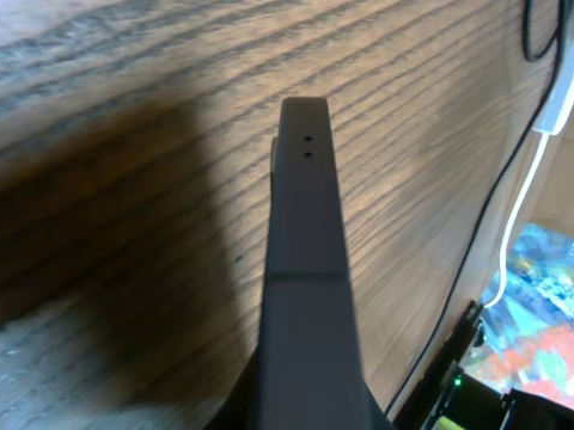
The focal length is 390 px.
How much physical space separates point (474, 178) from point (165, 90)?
11.31 inches

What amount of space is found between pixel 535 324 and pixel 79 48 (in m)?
1.22

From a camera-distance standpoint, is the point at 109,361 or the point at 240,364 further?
the point at 240,364

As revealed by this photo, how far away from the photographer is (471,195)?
0.32m

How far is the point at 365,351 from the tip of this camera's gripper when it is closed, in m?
0.17

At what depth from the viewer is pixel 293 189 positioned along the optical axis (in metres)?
0.07

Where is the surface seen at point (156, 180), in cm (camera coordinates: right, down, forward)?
(-2.9, -0.8, 8.9)

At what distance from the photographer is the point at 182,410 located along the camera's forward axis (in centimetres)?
6.8

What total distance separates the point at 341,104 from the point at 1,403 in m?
0.12

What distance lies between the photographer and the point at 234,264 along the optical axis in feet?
0.40

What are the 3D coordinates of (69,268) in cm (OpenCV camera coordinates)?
(-4.4, 1.1, 8.1)

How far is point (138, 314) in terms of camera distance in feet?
0.33

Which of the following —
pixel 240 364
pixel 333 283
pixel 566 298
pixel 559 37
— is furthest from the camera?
pixel 566 298

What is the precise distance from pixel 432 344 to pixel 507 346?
32.63 inches

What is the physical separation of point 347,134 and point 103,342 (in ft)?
0.33

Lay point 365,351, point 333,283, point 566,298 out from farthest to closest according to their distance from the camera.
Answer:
1. point 566,298
2. point 365,351
3. point 333,283

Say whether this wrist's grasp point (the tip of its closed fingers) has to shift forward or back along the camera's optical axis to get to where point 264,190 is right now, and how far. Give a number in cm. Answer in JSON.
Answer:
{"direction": "forward", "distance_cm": 2.4}

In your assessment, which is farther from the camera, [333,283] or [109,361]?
[109,361]

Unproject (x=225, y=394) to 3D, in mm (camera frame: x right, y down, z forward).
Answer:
(-22, 66, 143)

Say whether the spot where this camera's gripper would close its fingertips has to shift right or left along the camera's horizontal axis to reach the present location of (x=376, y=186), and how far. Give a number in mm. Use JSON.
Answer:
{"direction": "right", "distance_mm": 37}

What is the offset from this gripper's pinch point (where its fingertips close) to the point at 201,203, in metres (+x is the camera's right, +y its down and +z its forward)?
(-0.026, -0.037, 0.006)

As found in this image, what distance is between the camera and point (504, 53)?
0.25m

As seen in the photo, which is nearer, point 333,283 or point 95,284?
point 333,283

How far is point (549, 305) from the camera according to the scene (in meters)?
0.96

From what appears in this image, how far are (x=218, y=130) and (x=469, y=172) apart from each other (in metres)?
0.25

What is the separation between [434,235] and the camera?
27.9cm

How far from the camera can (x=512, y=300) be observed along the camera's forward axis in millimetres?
1023
